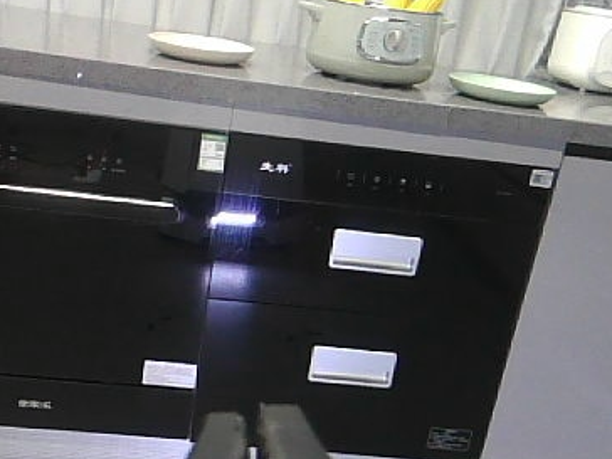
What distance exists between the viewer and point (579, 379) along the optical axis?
1704 mm

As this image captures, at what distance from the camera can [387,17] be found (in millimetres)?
1595

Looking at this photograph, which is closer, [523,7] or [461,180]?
[461,180]

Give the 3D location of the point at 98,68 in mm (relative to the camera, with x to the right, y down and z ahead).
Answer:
(-339, -263, 1353)

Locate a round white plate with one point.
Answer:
(200, 47)

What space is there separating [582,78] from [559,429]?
2.532 feet

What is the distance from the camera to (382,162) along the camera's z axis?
4.834ft

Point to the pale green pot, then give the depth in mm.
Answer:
[380,41], 1603 mm

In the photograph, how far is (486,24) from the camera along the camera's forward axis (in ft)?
6.845

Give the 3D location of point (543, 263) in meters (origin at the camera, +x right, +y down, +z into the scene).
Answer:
(0.438, 0.063, 1.589)

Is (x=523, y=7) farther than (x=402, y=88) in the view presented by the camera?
Yes

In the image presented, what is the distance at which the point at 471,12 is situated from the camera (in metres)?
2.080

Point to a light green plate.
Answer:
[505, 86]

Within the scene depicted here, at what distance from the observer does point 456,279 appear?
1.580m

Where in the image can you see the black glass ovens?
(31, 258)

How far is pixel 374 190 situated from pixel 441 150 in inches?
5.28

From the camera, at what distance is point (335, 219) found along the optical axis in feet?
4.924

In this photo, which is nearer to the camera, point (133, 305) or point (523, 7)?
point (133, 305)

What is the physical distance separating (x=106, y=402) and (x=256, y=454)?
59.63 inches

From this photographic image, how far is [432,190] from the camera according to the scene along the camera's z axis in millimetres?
1510

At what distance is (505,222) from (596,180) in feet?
0.567
